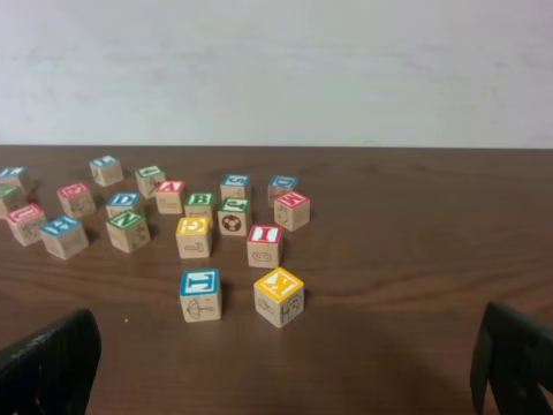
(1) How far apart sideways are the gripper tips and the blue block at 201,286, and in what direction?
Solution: 6.8 cm to the left
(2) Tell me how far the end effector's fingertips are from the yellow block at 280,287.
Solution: approx. 20.9 cm
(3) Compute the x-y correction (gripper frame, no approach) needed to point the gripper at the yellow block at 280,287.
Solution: 0.3 cm to the left, 11.4 cm down
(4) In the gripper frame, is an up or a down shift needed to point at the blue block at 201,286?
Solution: down
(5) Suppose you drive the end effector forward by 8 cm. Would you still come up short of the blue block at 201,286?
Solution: yes
